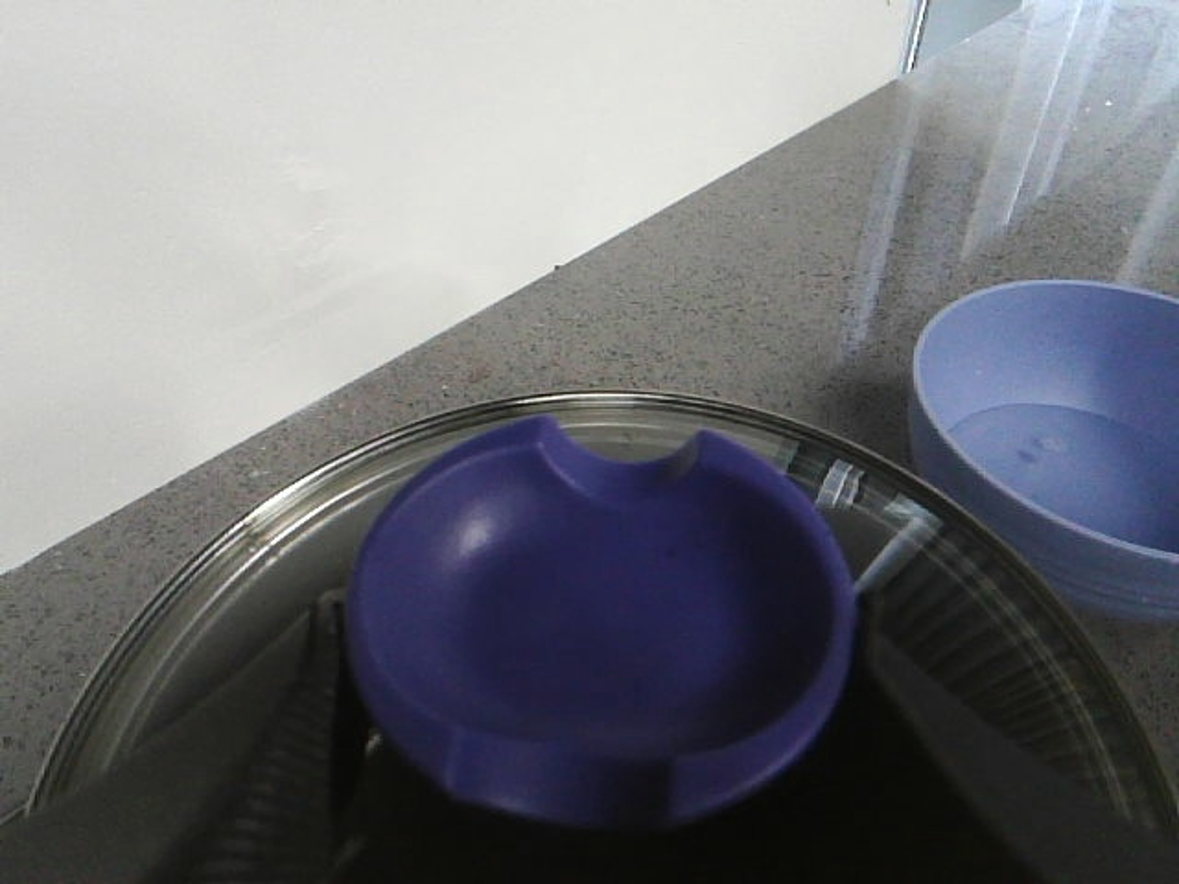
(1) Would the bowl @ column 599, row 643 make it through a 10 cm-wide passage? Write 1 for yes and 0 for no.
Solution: 1
